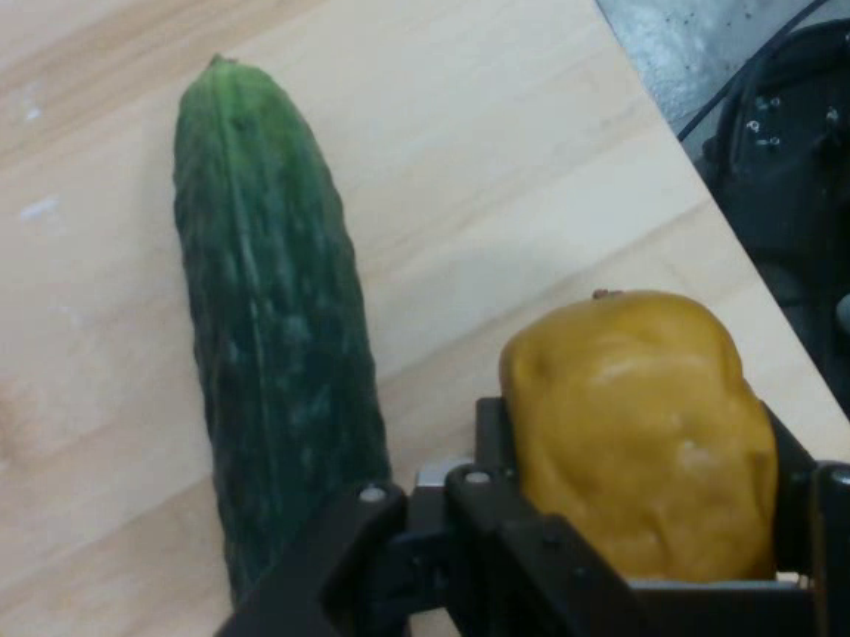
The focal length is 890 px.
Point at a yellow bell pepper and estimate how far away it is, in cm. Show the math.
Pixel: (642, 432)
Endpoints: (512, 436), (791, 436)
Size in the image = 791 - 512 = 279 px
True size ~ 4.8 cm
Depth = focal length * true size / size in the image = 890 * 4.8 / 279 = 15.3 cm
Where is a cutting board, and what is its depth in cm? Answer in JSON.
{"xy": [487, 123], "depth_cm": 24.1}
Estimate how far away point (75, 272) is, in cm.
23.3
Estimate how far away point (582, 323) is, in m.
0.163
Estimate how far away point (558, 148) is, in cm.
24.1
